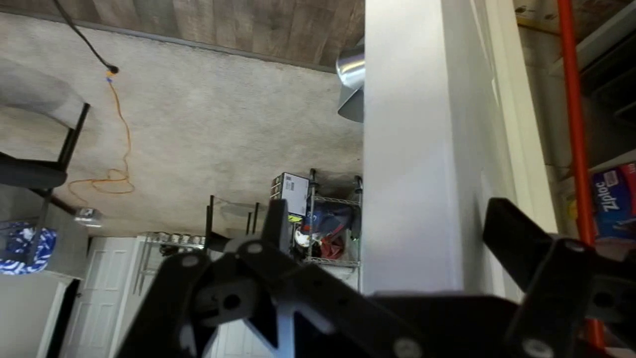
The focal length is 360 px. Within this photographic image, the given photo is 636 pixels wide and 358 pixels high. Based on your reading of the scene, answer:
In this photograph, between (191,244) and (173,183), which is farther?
(191,244)

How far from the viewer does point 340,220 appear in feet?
9.194

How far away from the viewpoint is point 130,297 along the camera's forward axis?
192.99 inches

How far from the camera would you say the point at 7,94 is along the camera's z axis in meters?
2.052

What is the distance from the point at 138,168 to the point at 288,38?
201.4cm

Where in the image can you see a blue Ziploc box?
(612,199)

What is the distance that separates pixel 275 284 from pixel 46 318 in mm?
5861

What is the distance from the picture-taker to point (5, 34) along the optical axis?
1598mm

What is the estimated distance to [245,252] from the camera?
112mm

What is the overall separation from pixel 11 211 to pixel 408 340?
11.855 ft

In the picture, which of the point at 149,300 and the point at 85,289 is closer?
the point at 149,300

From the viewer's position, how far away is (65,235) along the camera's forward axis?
13.411 feet

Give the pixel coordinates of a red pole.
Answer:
(577, 125)

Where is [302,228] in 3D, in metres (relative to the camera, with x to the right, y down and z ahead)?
(-0.139, 0.386, 2.887)

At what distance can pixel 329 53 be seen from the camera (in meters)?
1.604

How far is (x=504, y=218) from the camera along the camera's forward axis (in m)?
0.144

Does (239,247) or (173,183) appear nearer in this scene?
(239,247)

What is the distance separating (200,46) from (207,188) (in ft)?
6.241

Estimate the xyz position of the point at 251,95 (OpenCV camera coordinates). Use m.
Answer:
(-0.364, -0.446, 1.932)
